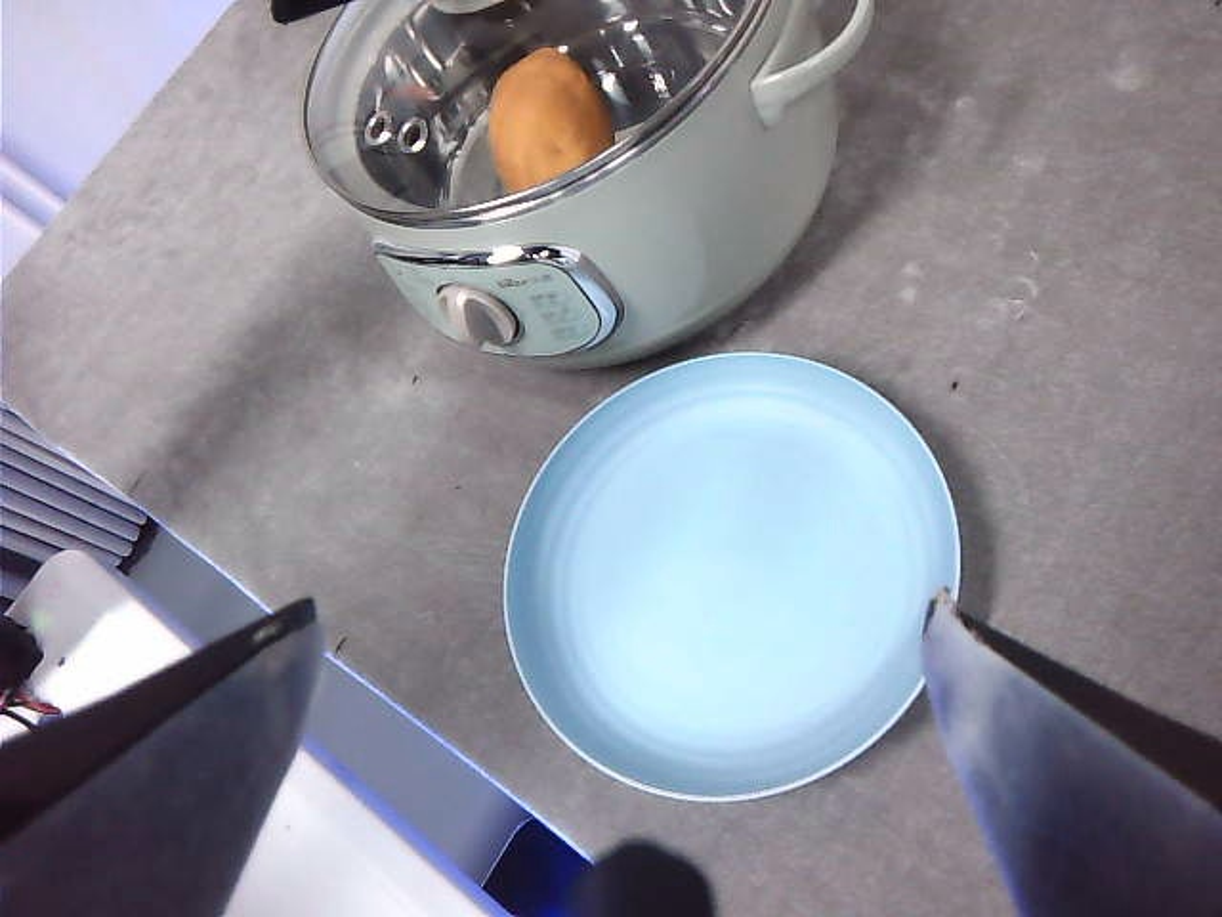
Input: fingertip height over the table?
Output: 241 millimetres
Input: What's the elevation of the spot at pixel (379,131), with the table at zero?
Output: 107 millimetres
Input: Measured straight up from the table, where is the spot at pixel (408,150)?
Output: 88 millimetres
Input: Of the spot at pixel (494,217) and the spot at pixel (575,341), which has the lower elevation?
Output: the spot at pixel (575,341)
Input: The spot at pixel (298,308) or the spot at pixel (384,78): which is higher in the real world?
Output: the spot at pixel (384,78)
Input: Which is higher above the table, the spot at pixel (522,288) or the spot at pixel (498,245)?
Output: the spot at pixel (498,245)
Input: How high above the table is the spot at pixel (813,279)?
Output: 0 millimetres
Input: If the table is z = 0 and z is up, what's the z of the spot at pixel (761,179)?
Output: 77 millimetres
